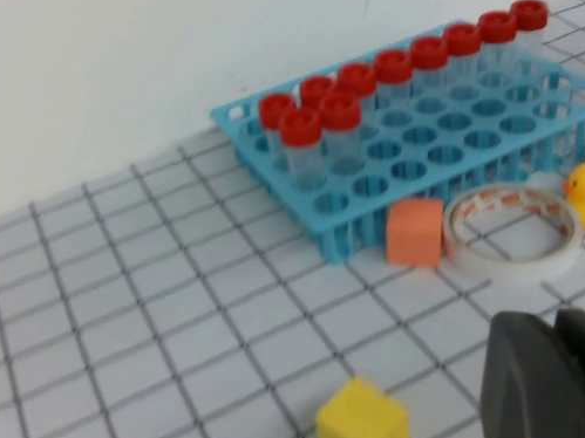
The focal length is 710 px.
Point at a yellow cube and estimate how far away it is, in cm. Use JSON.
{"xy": [360, 423], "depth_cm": 36.8}
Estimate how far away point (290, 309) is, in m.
0.489
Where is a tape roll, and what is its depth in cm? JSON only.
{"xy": [494, 197], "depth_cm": 54.3}
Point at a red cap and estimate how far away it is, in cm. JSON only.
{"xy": [498, 27], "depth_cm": 57.5}
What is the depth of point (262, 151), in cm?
57.6
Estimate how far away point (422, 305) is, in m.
0.476
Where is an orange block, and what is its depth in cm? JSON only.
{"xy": [415, 218], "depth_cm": 49.2}
